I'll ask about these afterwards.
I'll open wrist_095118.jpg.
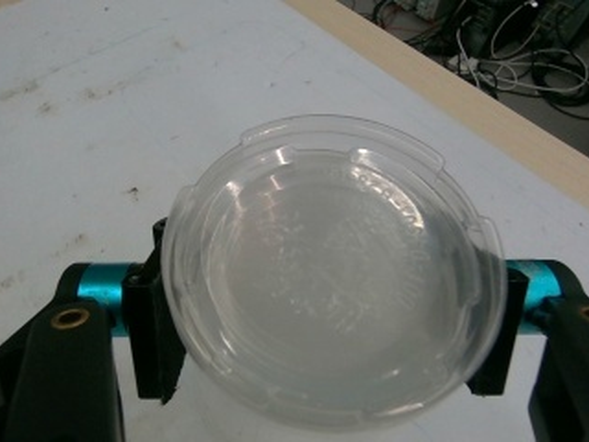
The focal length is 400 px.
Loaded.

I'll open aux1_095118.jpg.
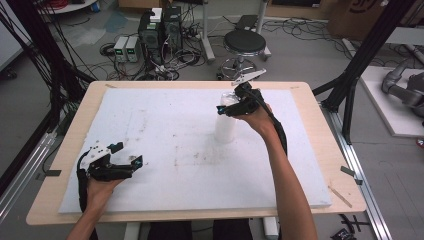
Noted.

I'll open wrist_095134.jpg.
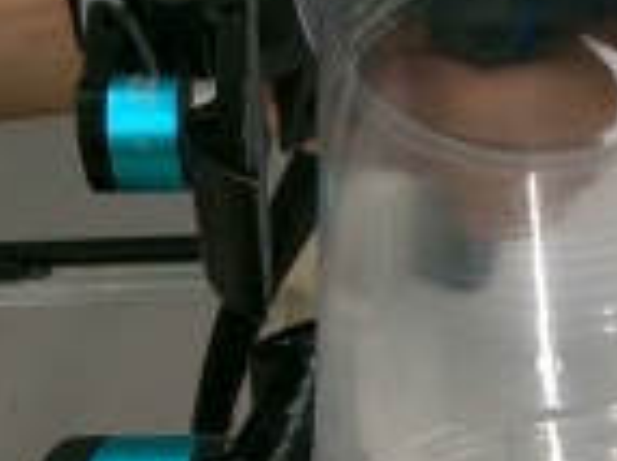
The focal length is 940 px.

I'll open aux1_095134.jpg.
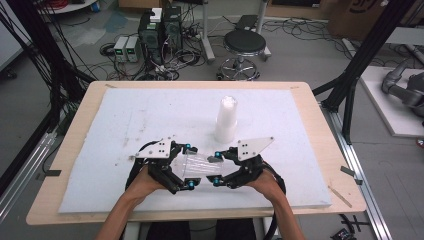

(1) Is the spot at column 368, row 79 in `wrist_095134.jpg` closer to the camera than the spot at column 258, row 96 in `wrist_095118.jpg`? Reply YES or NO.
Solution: YES
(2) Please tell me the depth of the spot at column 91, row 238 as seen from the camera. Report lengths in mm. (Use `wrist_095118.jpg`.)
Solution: 263 mm
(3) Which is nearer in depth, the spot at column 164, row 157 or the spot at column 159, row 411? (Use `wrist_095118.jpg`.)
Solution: the spot at column 159, row 411
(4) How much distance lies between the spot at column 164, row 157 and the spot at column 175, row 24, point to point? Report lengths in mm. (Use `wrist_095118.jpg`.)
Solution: 176 mm
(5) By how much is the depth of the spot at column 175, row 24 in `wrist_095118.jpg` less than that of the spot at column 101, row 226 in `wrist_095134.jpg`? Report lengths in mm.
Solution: 1082 mm
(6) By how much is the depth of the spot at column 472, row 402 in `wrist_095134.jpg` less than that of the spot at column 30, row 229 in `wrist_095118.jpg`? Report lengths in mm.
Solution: 190 mm
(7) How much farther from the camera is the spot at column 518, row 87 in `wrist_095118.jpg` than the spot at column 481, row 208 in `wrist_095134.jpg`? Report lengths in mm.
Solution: 1270 mm
